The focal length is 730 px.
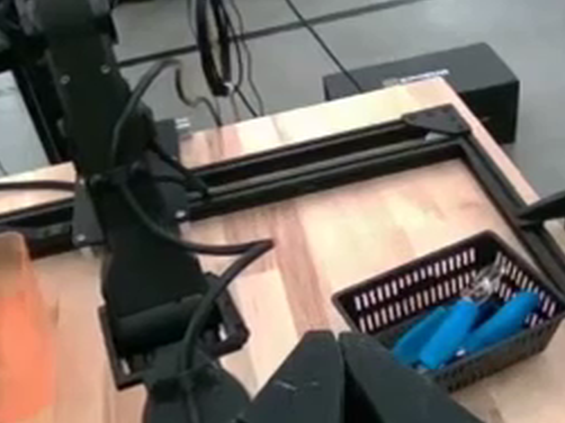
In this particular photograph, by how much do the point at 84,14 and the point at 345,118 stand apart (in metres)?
0.525

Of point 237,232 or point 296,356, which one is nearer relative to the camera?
point 296,356

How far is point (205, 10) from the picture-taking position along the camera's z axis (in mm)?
1701

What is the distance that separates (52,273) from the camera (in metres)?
0.760

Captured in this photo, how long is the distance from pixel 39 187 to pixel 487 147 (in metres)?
0.521

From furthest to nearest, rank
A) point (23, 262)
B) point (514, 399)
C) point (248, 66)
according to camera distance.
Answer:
point (248, 66), point (23, 262), point (514, 399)

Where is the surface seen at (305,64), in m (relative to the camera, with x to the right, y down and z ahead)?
(0.090, -0.596, 2.989)

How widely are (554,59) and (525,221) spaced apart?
2.277m

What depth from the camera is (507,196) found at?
73.8 cm

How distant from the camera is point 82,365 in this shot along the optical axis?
2.141 feet

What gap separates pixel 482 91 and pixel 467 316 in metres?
1.726

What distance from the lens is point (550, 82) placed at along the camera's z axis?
2.628m

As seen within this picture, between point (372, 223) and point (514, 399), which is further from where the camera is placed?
point (372, 223)

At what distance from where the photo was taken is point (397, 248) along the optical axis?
721mm

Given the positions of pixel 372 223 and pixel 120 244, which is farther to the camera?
pixel 372 223

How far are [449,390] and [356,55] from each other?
2.526 m

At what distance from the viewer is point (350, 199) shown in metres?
0.794

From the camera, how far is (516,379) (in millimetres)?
579

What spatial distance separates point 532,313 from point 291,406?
1.798ft

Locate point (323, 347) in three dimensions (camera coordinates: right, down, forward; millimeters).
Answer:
(5, 18, 97)

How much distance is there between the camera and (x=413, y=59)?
243.0 centimetres

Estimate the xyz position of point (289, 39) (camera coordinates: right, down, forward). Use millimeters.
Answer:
(28, -739, 3173)

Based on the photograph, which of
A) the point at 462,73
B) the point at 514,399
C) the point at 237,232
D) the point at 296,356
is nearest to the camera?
the point at 296,356
